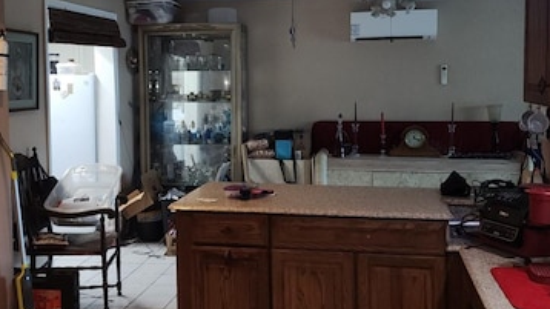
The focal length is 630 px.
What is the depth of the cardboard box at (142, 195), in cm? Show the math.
Endpoints: (156, 172), (123, 219)
Actual size ≈ 38.6 cm
Size in pixels = √((156 - 123)² + (219 - 172)²) = 57 px
Depth = focal length × actual size / size in pixels = 630 × 38.6 / 57 = 426.6 cm
